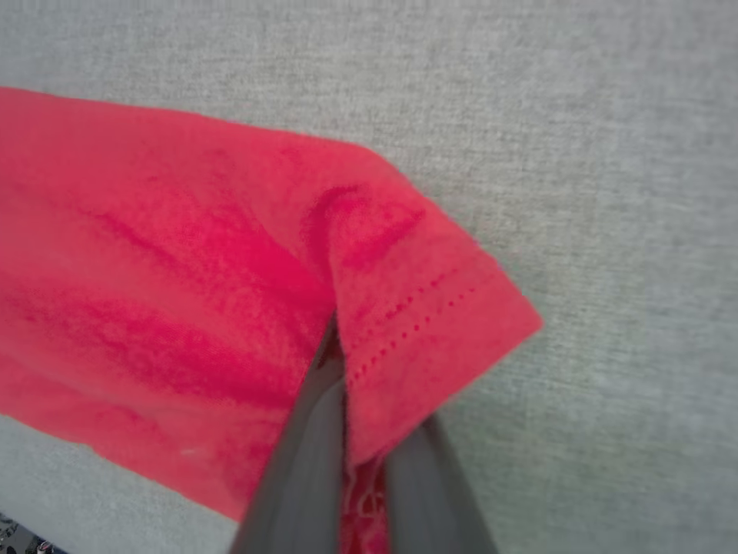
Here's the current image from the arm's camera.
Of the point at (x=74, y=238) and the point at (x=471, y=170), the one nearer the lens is the point at (x=471, y=170).
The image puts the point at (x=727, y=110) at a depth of 9.1cm.
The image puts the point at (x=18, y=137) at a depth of 13.9cm.
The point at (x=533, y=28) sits 10.0cm from the camera.
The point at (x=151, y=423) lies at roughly 14.0cm from the camera.
